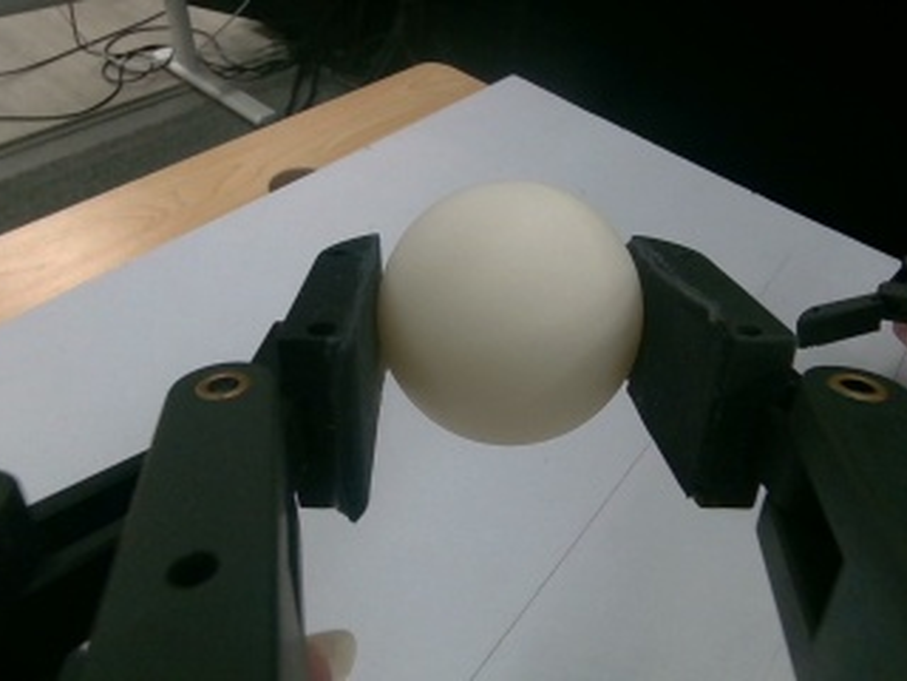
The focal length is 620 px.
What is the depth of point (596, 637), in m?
0.257
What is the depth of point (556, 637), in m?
0.255
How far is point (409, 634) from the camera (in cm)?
24.8
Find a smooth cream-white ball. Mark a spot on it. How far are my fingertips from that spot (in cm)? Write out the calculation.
Where the fingertips would meet: pixel (491, 313), depth ≈ 10.8 cm
Smooth cream-white ball: pixel (511, 310), depth ≈ 9.6 cm
Ahead = object depth − fingertip depth = 9.6 − 10.8 = -1.2 cm
Right of the fingertips ≈ 0.3 cm
Down from the fingertips ≈ 0.0 cm
Straight-line distance = √(ahead² + right² + down²) = √((-1.2)² + 0.3² + 0.0²) = 1.2 cm
